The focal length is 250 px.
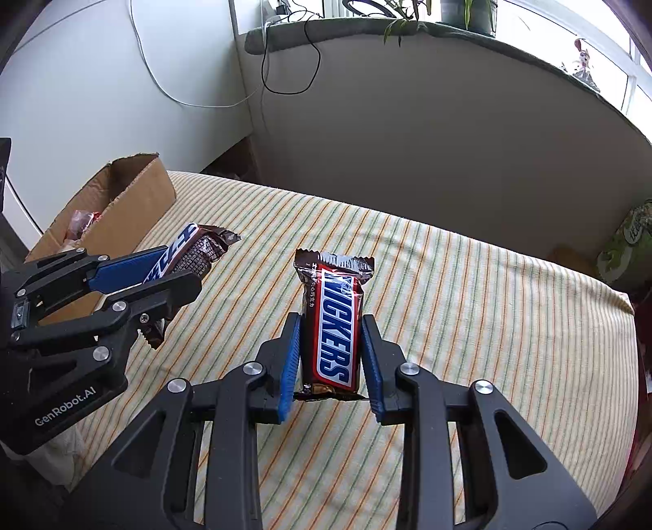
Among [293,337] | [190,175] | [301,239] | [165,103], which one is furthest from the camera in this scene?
[165,103]

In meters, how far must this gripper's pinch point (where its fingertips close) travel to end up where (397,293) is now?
0.065

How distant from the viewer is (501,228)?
1.822 ft

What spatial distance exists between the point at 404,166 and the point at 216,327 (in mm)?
552

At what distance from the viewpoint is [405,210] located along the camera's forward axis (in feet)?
2.172

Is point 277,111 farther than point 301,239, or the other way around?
point 277,111

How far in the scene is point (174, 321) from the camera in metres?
0.166

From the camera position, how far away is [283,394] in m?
0.070

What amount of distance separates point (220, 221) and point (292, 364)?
7.41 inches

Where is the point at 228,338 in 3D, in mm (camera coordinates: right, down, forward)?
(-68, 56, 158)

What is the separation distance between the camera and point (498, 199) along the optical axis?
502 mm

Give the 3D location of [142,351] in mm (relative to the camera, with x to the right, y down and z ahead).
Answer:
(-147, 75, 149)

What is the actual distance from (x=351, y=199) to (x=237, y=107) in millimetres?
430

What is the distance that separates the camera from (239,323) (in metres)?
0.164

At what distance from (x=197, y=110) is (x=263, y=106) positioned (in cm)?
19.0

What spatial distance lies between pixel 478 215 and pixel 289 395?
2.147 feet

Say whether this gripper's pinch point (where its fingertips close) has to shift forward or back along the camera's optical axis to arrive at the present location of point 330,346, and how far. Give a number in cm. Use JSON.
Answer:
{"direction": "back", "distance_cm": 3.4}

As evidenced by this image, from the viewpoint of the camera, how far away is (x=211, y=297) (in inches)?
7.02

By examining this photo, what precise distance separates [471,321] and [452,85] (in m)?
0.472

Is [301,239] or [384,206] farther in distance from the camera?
[384,206]

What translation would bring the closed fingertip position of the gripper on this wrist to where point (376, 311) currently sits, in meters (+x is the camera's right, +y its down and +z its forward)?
(0.032, 0.000, 0.036)

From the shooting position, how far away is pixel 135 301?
0.090m

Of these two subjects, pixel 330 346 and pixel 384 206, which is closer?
pixel 330 346

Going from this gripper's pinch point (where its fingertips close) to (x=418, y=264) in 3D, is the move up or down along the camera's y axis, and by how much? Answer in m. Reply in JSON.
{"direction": "up", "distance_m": 0.031}

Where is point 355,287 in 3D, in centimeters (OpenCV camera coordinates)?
(1.3, 1.4, 11.4)

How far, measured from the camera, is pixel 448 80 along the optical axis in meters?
0.367

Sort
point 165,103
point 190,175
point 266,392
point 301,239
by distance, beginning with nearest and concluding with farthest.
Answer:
point 266,392
point 301,239
point 190,175
point 165,103
